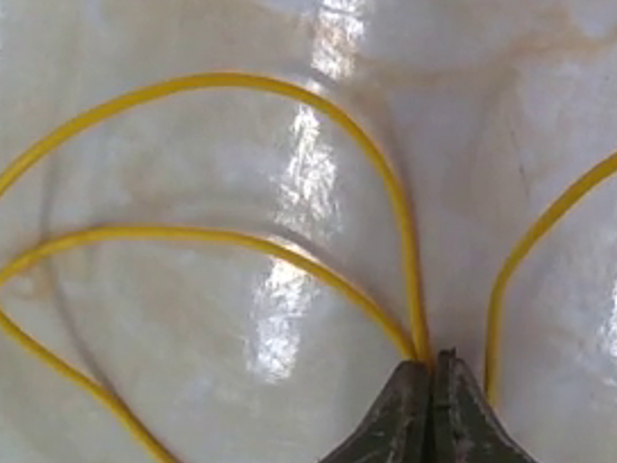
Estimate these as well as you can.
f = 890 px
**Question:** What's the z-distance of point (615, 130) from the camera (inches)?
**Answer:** Around 5.2in.

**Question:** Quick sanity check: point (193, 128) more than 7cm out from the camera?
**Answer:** Yes.

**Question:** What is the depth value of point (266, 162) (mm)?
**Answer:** Around 145mm.

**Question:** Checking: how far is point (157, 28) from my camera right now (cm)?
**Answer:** Around 14.2cm.

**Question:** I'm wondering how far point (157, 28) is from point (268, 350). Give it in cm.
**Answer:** Around 5.5cm.

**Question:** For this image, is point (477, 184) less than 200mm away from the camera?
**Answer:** Yes.

